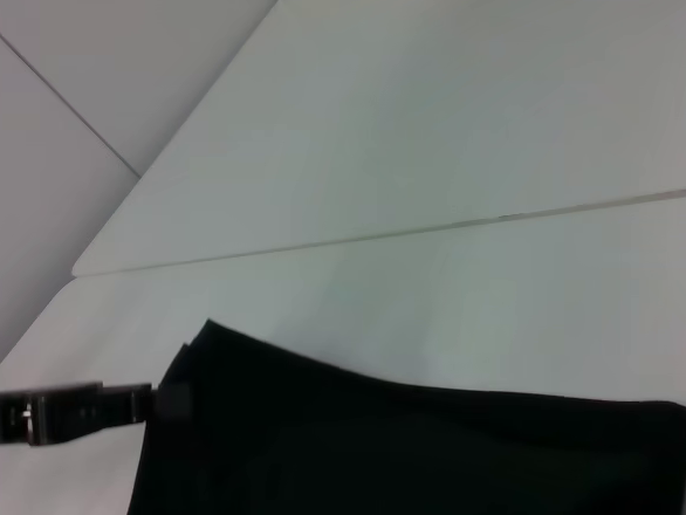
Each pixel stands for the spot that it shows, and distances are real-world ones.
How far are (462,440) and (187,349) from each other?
10.59 inches

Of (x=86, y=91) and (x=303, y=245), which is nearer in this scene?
(x=303, y=245)

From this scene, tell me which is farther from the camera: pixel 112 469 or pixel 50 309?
pixel 50 309

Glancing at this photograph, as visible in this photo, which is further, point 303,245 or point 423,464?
point 303,245

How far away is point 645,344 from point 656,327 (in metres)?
0.01

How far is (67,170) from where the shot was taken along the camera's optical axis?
875mm

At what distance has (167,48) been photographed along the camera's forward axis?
3.182 feet

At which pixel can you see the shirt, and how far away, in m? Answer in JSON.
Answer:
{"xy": [411, 460], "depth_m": 0.336}

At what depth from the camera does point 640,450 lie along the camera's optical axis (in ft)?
0.90

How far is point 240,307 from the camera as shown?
0.54m

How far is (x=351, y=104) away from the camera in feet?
2.25

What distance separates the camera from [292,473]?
37.8 cm

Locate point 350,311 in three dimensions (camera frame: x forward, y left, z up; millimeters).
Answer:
(456, -5, -35)

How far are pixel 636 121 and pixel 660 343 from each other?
168mm

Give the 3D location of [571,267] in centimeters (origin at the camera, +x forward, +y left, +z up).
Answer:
(37.1, -11.9, -0.5)

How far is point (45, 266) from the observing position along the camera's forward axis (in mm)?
859

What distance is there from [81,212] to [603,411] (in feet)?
2.44

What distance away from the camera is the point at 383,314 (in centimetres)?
43.4
